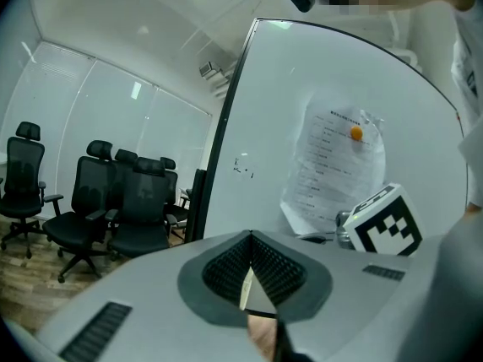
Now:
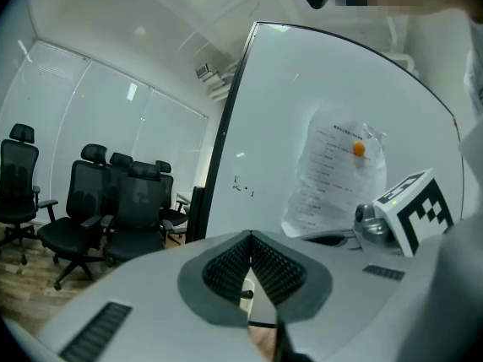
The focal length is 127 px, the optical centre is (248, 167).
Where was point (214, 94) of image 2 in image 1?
[217, 92]
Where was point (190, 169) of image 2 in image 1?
[194, 165]
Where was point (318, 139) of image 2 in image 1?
[316, 123]
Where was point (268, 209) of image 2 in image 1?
[267, 190]
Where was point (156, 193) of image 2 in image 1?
[161, 189]
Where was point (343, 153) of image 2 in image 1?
[340, 137]
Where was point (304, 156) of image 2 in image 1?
[302, 139]
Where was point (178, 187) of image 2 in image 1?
[182, 184]
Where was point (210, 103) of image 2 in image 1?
[214, 100]
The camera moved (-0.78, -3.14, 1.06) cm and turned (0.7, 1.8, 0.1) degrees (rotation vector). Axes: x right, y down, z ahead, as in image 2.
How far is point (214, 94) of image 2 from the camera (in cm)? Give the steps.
Same point in image 1: (217, 92)
Lens distortion: too large to triangulate
Depth ≈ 228.0 cm
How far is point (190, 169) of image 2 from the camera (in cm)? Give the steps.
Same point in image 1: (194, 165)
Lens distortion: small
Without the rotation = (194, 165) rotated by (-0.7, -1.8, -0.1) degrees = (189, 167)
Parallax in y = 167 - 169 = -2 px, too small to triangulate
Depth ≈ 228.5 cm
